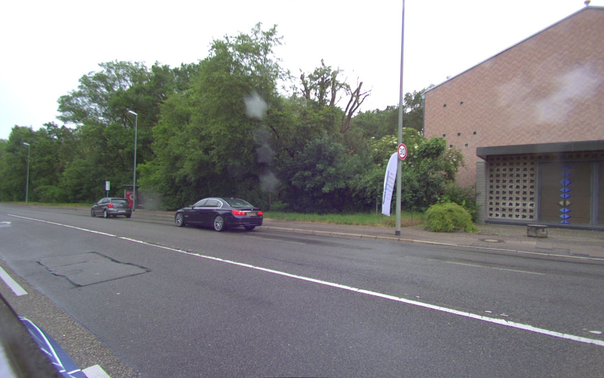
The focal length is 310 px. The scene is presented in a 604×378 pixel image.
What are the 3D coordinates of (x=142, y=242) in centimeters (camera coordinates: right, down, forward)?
(-483, 164, 980)

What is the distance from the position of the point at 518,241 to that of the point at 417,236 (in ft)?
10.3

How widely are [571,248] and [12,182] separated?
84.2 metres

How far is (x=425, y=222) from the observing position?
1622cm

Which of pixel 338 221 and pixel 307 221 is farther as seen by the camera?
pixel 307 221

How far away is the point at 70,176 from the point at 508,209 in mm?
53478

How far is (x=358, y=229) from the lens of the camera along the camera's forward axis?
14334 millimetres

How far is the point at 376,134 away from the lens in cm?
5918

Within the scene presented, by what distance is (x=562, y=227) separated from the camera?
14550 mm

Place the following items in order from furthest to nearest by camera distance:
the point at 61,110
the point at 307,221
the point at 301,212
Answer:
the point at 61,110 > the point at 301,212 > the point at 307,221

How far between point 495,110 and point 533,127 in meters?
2.37

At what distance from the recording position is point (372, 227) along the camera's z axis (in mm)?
15017

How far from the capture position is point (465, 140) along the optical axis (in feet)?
70.4

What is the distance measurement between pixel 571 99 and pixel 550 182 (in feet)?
19.6

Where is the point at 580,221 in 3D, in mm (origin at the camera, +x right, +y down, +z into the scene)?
(13619, 1594, 15104)

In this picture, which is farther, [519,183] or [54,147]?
[54,147]

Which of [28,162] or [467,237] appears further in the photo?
[28,162]

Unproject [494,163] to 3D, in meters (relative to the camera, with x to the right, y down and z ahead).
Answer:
(10.87, -1.28, 17.30)

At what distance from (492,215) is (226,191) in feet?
64.3

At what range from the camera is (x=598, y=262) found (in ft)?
25.0

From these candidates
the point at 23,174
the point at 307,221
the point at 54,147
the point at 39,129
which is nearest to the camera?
the point at 307,221

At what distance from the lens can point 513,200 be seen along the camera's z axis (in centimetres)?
1670

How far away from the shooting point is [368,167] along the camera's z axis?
2033cm
